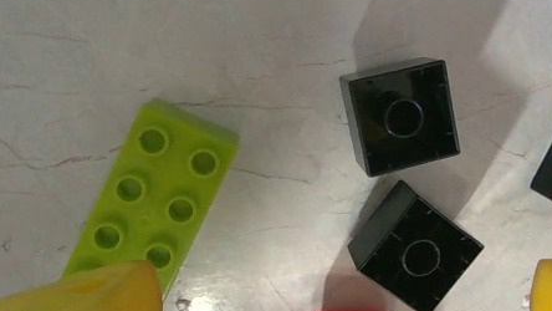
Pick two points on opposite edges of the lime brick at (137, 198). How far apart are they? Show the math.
Real size ≈ 3.1 cm
Edges: (105, 183), (199, 228)
Apparent size = √((199 − 105)² + (228 − 183)²) = 104 px
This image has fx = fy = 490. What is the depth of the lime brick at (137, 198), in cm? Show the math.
Distance = focal length × real size ÷ apparent size = 490 × 3.1 ÷ 104 = 14.6 cm
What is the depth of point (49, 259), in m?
0.163
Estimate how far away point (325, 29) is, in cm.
16.9
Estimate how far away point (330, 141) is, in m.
0.175
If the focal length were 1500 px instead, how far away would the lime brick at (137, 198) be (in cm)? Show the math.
Distance = focal length × real size ÷ apparent size = 1500 × 3.1 ÷ 104 = 44.7 cm
